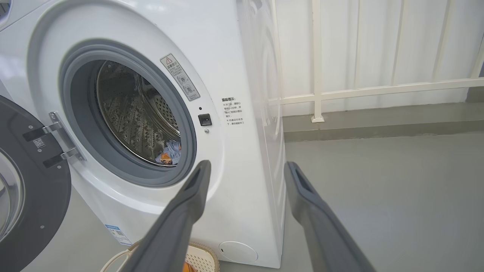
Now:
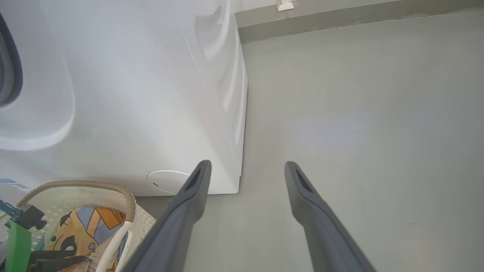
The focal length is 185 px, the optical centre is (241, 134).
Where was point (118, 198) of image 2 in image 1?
[199, 255]
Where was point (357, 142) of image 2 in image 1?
[374, 241]
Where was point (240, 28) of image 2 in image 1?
[284, 132]
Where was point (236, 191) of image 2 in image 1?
[278, 266]
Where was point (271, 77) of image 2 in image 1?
[306, 174]
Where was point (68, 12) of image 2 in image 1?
[234, 170]
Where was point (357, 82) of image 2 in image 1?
[376, 189]
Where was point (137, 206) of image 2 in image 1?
[217, 263]
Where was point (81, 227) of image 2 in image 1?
out of view
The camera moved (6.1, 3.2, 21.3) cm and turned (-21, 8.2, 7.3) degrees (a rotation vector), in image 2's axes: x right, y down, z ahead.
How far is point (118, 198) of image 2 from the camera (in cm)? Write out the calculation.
Match in image 1: (199, 255)
Lens distortion: small
Without the rotation = (199, 255) rotated by (21, -8.2, -7.3) degrees = (189, 182)
Shift in x = 189 − 118 = 71 px
Pixels from centre = 189 − 241 = -52 px
Depth = (focal length × move right − pixels from centre × move ahead) / shift = (185 × 6.1 − (-52) × 21.3) / 71 = (1128.5 − (-1107.6)) / 71 = 2236.1 / 71 = 31.5 cm
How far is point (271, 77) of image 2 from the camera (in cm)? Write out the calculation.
Match in image 1: (306, 174)
Lens distortion: small
Without the rotation = (306, 174) rotated by (21, -8.2, -7.3) degrees = (277, 99)
Shift in y = 99 − 77 = 22 px
Pixels from centre = 99 − 134 = -35 px
Depth = (focal length × move down − pixels from centre × move ahead) / shift = (185 × 3.2 − (-35) × 21.3) / 22 = (592 − (-745.5)) / 22 = 1337.5 / 22 = 60.8 cm
